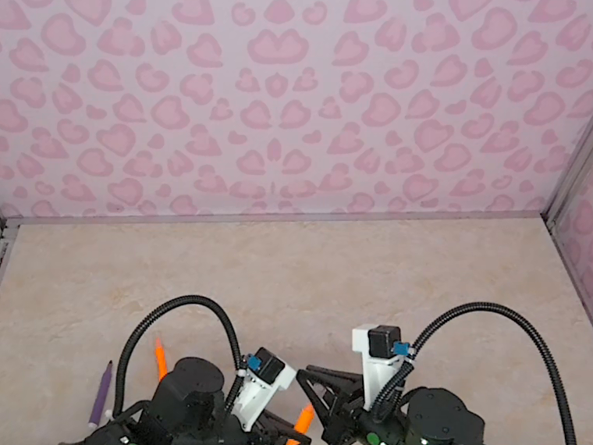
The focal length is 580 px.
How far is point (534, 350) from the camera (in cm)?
62.5
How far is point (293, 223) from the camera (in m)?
1.23
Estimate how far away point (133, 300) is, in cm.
110.1
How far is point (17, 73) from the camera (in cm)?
100.9
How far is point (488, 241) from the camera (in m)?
1.20
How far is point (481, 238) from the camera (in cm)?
120.6
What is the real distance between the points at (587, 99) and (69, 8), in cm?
91.1
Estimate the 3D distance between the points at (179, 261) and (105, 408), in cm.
33.9
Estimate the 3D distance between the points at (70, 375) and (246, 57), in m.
0.62
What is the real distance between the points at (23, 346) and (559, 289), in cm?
101.1
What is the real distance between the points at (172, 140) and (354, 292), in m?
0.46
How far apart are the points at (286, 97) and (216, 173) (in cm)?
22.0
